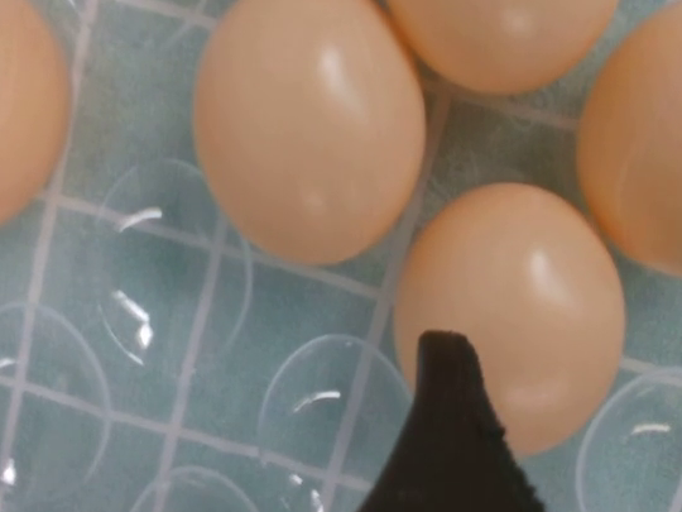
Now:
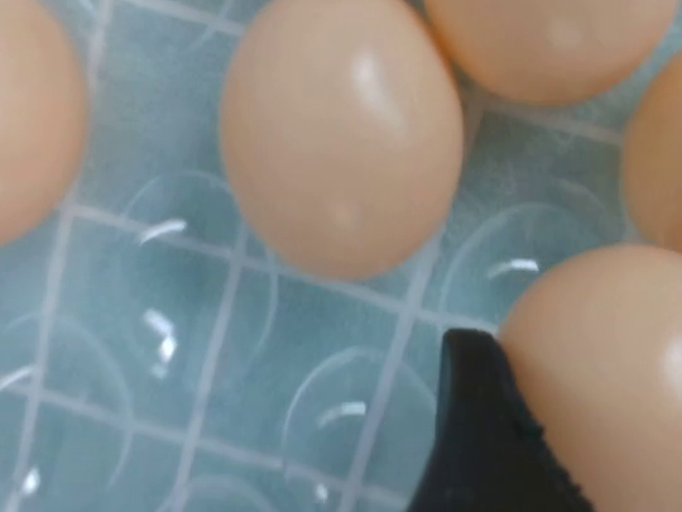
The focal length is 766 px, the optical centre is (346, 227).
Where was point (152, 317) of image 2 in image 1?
[132, 307]
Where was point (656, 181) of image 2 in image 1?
[609, 161]
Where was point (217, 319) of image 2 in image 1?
[196, 308]
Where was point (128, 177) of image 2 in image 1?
[109, 169]
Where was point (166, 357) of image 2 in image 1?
[143, 346]
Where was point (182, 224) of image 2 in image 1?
[159, 213]
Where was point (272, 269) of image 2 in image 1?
[247, 257]
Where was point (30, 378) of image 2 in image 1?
[13, 368]
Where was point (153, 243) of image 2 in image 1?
[131, 232]
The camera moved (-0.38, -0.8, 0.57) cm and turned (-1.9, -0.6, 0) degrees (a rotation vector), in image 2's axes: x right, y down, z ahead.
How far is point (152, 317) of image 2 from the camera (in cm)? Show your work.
Same point in image 1: (132, 307)
Lens distortion: small
With the camera's turn undone = (132, 307) rotated by (1.9, 0.6, 0) degrees = (141, 281)
Shift in y = 281 - 317 = -36 px
Pixels from centre = 281 - 227 = 54 px
Depth = (focal length × move down - pixels from centre × move ahead) / shift = (766 × (-0.8) - 54 × 0.57) / (-36) = (-612.8 - 30.78) / (-36) = -643.58 / (-36) = 17.9 cm
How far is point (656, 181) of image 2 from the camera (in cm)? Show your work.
Same point in image 1: (609, 161)
Lens distortion: small
With the camera's turn undone = (609, 161) rotated by (1.9, 0.6, 0) degrees = (619, 135)
Shift in y = 135 - 181 = -46 px
Pixels from centre = 135 - 227 = -92 px
Depth = (focal length × move down - pixels from centre × move ahead) / shift = (766 × (-0.8) - (-92) × 0.57) / (-46) = (-612.8 - (-52.44)) / (-46) = -560.36 / (-46) = 12.2 cm
